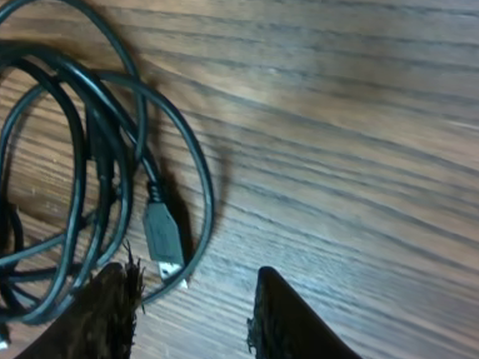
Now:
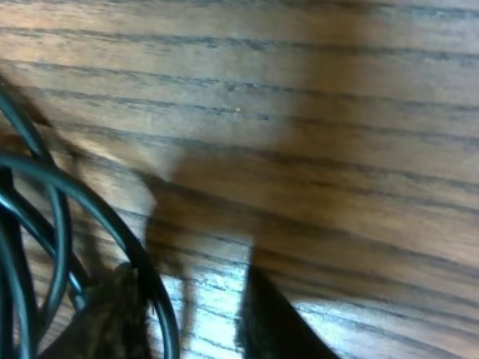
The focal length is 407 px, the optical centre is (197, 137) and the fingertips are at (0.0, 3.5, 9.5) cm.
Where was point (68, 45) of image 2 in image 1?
out of view
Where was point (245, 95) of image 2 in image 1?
[269, 31]
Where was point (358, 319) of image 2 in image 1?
[335, 187]
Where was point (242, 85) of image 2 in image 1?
[267, 25]
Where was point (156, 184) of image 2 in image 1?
[208, 91]
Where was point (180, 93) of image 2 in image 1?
[228, 29]
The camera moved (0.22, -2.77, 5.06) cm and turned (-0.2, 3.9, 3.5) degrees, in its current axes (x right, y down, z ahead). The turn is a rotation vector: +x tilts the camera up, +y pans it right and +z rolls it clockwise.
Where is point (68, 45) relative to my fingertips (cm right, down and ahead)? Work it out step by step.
In image 1: out of view, so can't triangulate
Estimated depth ≈ 9.1 cm
Right of the camera = (x - centre x) · depth / focal length = (68 - 197) · 9.1 / 407 = -2.9 cm
Down from the camera = (y - centre y) · depth / focal length = (45 - 137) · 9.1 / 407 = -2.1 cm
Offset = (right, down, depth) - fingertips = (-2.9, -2.1, 9.1) - (0.0, 3.5, 9.5) = (-2.9, -5.6, -0.4) cm
If I closed now, would that point be between the fingertips? no
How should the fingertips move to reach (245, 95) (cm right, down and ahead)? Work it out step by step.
In image 1: (269, 31)
Lens distortion: small
Corrected for the turn = (269, 31) rotated by (0.2, -3.9, -3.5) degrees = (234, 27)
Shift in y = 27 - 95 = -68 px
Pixels from centre = 27 - 137 = -110 px
Depth = (focal length · move down - pixels from centre · move ahead) / shift = (407 · (-2.77) - (-110) · 5.06) / (-68) = (-1127.39 - (-556.6)) / (-68) = -570.79 / (-68) = 8.4 cm
Right of the camera = (x - centre x) · depth / focal length = (245 - 197) · 8.4 / 407 = 1.0 cm
Down from the camera = (y - centre y) · depth / focal length = (95 - 137) · 8.4 / 407 = -0.9 cm
Offset = (right, down, depth) - fingertips = (1.0, -0.9, 8.4) - (0.0, 3.5, 9.5) = (1.0, -4.4, -1.1) cm
If I closed now, would that point be between the fingertips? no
